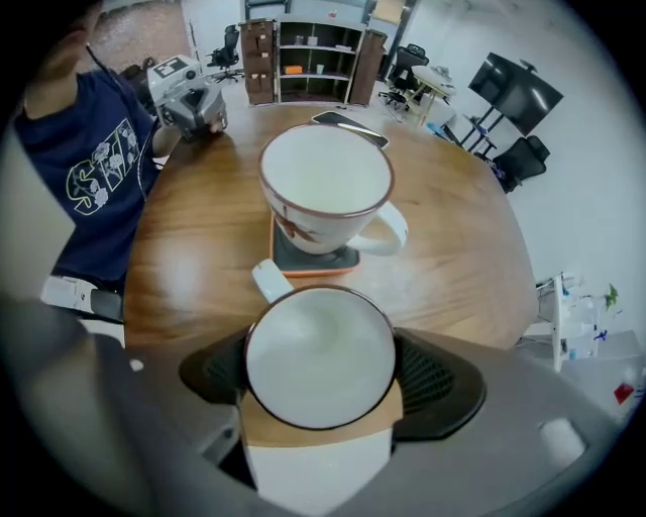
distance from camera to pixel (244, 276): 23 in
range to pixel (205, 233): 24 in
depth at pixel (191, 279): 21 in
more distant: pixel (402, 151) or pixel (236, 183): pixel (402, 151)
